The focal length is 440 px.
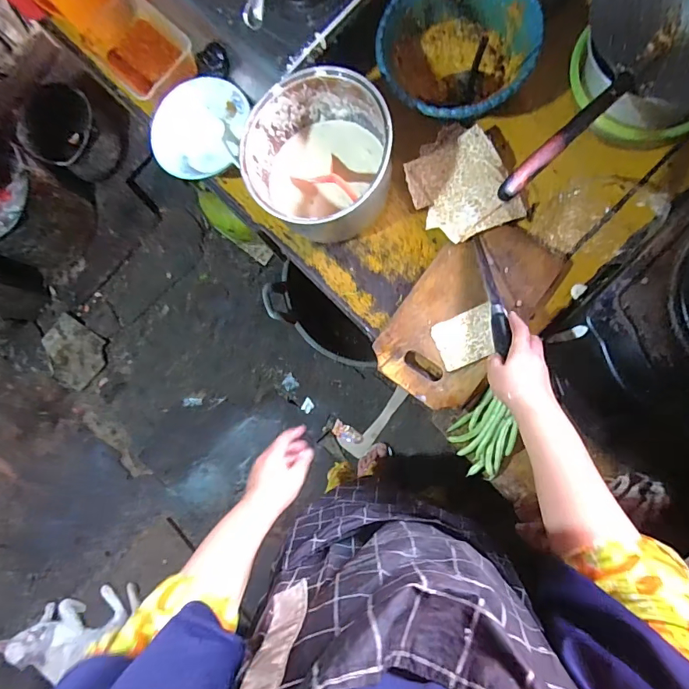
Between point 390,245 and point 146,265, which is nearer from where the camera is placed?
point 390,245

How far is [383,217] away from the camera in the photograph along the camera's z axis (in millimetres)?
693

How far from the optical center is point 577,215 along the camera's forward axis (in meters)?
0.637

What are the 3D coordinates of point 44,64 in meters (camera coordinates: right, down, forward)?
(-1.033, -0.958, 1.755)

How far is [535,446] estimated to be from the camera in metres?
0.436

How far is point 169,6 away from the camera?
0.767 m

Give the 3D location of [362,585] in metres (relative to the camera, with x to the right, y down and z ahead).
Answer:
(0.015, 0.182, 0.315)

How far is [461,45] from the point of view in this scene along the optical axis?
71.6 centimetres

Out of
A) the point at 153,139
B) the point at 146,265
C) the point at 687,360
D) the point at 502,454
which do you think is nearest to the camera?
the point at 687,360

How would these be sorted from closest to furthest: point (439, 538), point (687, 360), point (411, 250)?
point (439, 538), point (687, 360), point (411, 250)

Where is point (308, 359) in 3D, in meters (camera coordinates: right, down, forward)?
(-0.101, 0.054, 1.342)

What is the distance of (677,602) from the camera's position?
0.306m

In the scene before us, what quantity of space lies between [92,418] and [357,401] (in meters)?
0.886

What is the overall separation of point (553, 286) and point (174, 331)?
4.000 feet

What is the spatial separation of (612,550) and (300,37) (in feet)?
2.358

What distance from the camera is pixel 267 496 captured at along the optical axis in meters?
0.522

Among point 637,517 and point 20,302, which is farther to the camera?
point 20,302

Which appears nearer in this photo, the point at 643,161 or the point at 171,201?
the point at 643,161

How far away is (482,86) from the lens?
671mm

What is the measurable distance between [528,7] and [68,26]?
737 mm

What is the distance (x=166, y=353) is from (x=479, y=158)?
3.844 ft

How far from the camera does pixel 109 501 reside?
1388 millimetres

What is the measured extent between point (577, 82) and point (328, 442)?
39.68 inches
